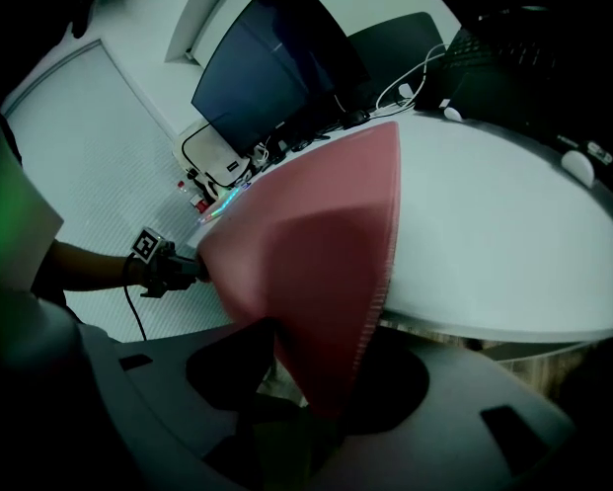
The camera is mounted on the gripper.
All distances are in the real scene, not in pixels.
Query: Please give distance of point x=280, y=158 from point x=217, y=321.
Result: approximately 0.945 m
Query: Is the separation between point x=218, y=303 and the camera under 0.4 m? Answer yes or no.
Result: no
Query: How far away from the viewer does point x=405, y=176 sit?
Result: approximately 0.109 m
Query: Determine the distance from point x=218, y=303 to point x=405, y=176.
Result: approximately 0.998 m
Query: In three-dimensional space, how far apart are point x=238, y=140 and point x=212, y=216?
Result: approximately 0.352 m
